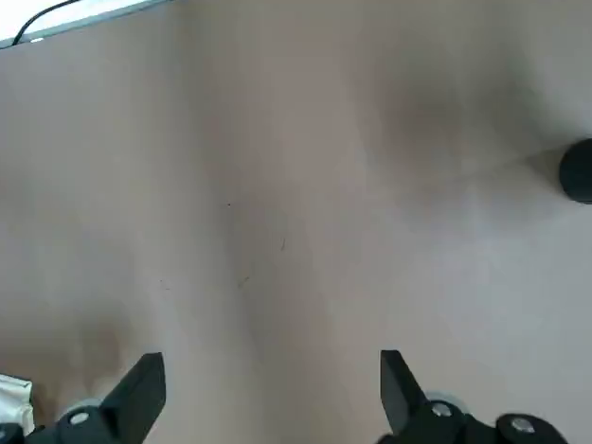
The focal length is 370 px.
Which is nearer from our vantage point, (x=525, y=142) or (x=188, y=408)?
(x=525, y=142)

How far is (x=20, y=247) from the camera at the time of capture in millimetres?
555

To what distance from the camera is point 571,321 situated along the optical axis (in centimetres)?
54.5

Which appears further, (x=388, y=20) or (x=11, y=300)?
(x=11, y=300)

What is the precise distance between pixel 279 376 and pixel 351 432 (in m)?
0.14

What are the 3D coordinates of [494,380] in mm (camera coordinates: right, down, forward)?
(304, 242, 553)

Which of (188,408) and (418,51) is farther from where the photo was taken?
(188,408)

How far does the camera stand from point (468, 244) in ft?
1.77

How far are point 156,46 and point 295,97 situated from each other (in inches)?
8.43

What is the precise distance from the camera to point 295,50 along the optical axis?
52.8cm

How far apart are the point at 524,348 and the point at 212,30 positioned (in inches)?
26.03

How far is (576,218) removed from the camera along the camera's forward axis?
53.5 cm

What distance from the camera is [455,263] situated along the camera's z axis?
543mm

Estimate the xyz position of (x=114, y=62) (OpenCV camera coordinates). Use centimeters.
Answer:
(-26.6, -23.4, 53.4)

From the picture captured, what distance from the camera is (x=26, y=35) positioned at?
53.6 centimetres

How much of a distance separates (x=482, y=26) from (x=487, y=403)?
559 mm

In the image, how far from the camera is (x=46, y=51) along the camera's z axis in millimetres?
535

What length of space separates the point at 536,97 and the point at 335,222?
1.115 ft

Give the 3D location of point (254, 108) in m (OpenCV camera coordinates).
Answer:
(-0.061, -0.165, 0.534)

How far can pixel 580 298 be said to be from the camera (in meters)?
0.54

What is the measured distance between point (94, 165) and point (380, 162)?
1.392ft
